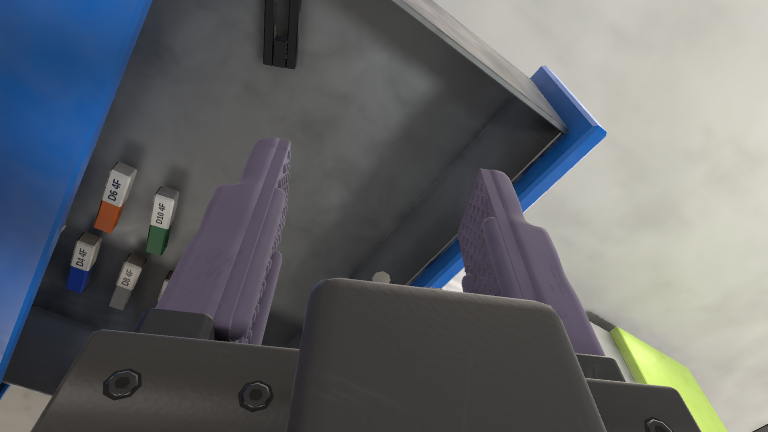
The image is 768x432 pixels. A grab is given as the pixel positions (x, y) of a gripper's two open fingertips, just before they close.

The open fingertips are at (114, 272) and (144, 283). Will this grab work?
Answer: Yes

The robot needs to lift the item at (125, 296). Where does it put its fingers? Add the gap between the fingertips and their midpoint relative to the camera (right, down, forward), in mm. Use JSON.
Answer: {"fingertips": [[111, 272], [146, 285]], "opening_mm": 43, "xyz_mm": [-331, 82, 610]}

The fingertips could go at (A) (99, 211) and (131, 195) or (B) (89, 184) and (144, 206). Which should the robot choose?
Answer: B

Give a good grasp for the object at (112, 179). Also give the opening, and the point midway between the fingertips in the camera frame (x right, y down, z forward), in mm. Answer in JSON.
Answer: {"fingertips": [[97, 187], [137, 203]], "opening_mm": 43, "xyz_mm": [-303, -23, 534]}

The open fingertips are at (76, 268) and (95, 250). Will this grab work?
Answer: No

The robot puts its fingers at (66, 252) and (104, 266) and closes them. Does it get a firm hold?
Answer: Yes

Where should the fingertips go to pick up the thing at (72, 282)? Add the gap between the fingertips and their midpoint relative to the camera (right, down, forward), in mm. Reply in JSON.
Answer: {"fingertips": [[66, 253], [104, 266]], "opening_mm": 44, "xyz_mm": [-374, 55, 590]}

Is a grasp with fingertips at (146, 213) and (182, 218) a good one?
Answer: Yes

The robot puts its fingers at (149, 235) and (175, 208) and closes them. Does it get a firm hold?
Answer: No

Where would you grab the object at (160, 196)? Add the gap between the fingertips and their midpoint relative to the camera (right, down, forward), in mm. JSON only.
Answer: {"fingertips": [[144, 212], [182, 224]], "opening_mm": 44, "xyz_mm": [-260, 3, 554]}

